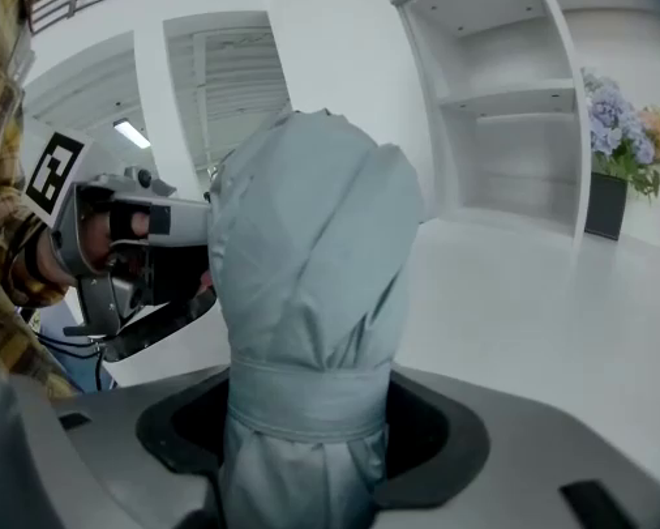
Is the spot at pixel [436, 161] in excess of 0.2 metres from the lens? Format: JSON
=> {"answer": true}
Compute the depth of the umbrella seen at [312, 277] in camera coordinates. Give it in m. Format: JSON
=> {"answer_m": 0.066}
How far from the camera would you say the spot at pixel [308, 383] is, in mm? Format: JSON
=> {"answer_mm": 64}
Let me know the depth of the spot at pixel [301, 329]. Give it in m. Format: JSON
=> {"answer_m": 0.064}
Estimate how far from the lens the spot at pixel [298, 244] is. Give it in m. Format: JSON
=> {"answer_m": 0.067}
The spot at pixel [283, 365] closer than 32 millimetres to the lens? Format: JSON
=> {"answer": false}
